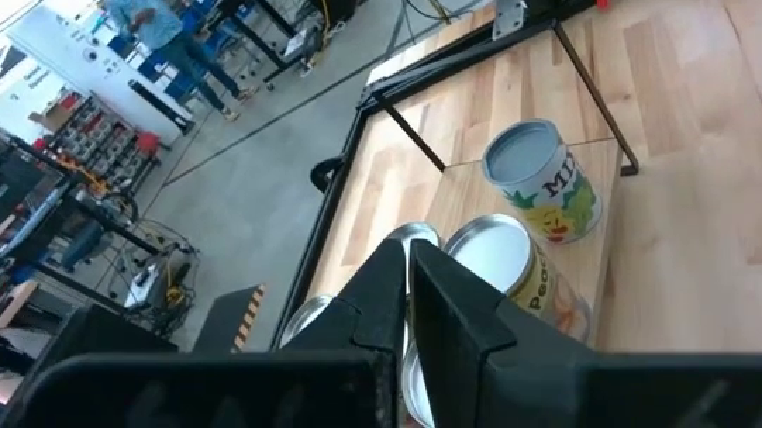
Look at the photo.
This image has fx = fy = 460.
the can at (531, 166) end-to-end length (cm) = 10.5
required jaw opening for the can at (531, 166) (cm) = 5.8
